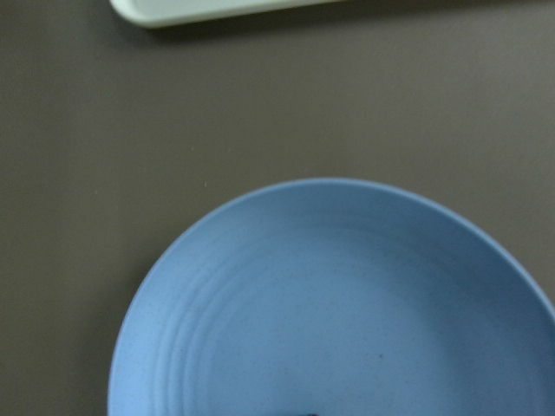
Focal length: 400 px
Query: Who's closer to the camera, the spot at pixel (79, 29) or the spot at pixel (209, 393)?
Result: The spot at pixel (209, 393) sits closer.
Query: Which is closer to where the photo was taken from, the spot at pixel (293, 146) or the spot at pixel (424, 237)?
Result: The spot at pixel (424, 237) is closer to the camera.
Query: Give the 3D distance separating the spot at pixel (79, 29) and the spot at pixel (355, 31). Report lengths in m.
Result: Straight line: 0.19 metres.
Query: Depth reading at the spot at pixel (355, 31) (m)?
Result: 0.23 metres from the camera.
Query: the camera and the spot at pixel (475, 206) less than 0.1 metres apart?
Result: Nope
